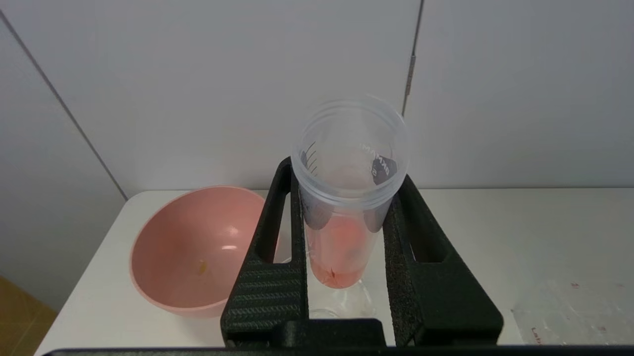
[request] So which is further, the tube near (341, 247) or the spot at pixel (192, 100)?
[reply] spot at pixel (192, 100)
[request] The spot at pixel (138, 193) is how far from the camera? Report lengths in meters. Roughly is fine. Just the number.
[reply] 0.48
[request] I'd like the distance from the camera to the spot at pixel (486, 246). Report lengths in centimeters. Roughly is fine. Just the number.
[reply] 39
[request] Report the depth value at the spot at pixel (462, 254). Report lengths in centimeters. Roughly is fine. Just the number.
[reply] 38
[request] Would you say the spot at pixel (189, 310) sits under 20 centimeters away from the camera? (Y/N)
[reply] N
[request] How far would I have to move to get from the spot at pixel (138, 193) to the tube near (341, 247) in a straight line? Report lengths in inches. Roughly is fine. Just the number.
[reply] 18
